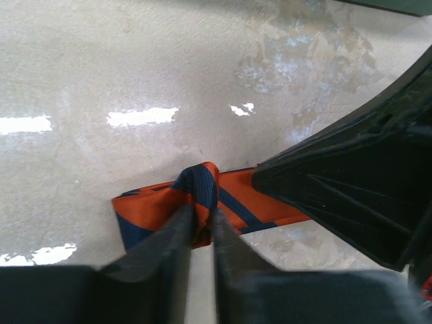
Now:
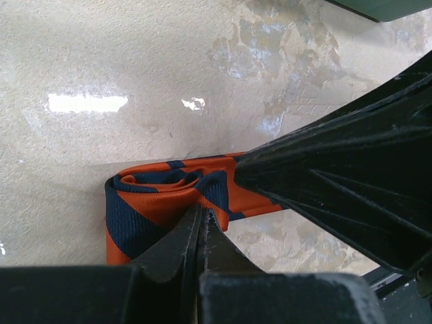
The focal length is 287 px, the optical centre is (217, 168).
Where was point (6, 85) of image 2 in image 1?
[64, 121]
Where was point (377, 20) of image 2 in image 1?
[419, 15]
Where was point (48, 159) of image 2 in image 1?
[97, 179]
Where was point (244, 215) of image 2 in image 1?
[275, 224]
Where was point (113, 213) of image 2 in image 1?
moved
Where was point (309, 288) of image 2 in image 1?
on the gripper
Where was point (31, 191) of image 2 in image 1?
[85, 206]
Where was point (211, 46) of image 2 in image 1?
[237, 66]
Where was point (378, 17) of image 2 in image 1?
[420, 11]
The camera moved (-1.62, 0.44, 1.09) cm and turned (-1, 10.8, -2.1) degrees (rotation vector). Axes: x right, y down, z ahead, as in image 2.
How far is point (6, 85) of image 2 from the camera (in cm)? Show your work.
Same point in image 1: (64, 121)
Lens distortion: small
With the camera's turn undone = (64, 121) rotated by (1, -10.8, 2.1) degrees = (-13, 102)
Parallax in x = -13 − 6 = -19 px
Pixels from centre = -13 − 217 = -230 px
Depth = (focal length × move right − pixels from centre × move ahead) / parallax = (287 × (-1.62) − (-230) × 1.09) / (-19) = (-464.94 − (-250.7)) / (-19) = -214.24 / (-19) = 11.3 cm
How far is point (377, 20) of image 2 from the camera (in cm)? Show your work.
Same point in image 1: (419, 15)
Lens distortion: small
With the camera's turn undone = (419, 15) rotated by (1, -10.8, 2.1) degrees = (353, 31)
Parallax in x = 353 − 377 = -24 px
Pixels from centre = 353 − 217 = 136 px
Depth = (focal length × move right − pixels from centre × move ahead) / parallax = (287 × (-1.62) − 136 × 1.09) / (-24) = (-464.94 − 148.24) / (-24) = -613.18 / (-24) = 25.5 cm
